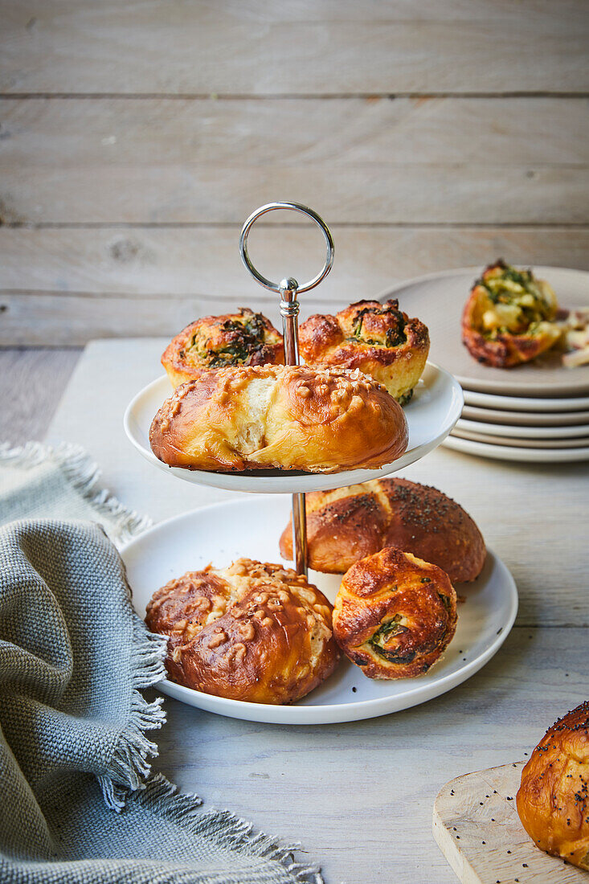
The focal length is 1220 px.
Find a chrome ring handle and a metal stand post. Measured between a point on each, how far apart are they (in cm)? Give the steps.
Chrome ring handle: pixel (288, 280), depth: about 72.4 cm
Metal stand post: pixel (290, 343), depth: about 74.8 cm
Difference across the image: about 3.5 cm
Depth difference = 74.8 - 72.4 = 2.4 cm
Total distance = sqrt(difference across the image^2 + depth difference^2) = sqrt(3.5^2 + 2.4^2) = 4.2 cm
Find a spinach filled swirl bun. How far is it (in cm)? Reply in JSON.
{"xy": [394, 613], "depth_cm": 72.7}
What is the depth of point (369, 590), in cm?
73.5
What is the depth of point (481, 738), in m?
0.729
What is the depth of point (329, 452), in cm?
67.6
